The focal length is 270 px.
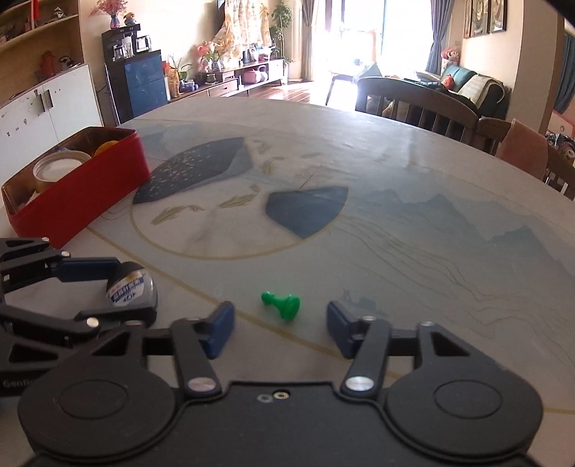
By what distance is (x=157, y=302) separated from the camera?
0.17m

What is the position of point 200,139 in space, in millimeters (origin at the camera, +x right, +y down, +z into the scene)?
(-128, -165, 378)

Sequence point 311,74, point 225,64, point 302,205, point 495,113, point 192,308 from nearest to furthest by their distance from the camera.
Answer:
point 192,308
point 302,205
point 495,113
point 225,64
point 311,74

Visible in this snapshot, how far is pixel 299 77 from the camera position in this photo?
13.366ft

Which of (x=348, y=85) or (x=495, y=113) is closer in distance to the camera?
(x=495, y=113)

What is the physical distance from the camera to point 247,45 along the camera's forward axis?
9.555 feet

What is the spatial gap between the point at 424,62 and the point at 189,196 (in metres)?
4.72

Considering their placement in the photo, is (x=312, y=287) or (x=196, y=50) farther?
(x=196, y=50)

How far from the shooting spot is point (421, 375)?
56 millimetres

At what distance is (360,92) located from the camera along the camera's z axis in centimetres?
80.9

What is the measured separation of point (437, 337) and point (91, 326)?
0.513 ft

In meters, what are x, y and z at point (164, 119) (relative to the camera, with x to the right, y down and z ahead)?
(-0.250, -0.267, 0.479)

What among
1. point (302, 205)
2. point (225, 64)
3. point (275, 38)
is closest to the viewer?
point (302, 205)

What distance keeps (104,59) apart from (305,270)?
8.613 ft

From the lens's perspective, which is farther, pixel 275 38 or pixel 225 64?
pixel 275 38

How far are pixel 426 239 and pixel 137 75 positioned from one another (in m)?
2.42

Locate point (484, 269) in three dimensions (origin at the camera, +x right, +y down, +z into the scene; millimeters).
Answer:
(180, 21, 190)

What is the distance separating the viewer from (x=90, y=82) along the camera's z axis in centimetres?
132.2

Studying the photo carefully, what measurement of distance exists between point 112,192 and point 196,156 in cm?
12.4

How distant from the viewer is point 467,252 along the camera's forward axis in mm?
205

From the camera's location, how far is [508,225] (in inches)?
9.21

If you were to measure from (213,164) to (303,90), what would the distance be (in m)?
4.08

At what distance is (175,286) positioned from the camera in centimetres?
18.4
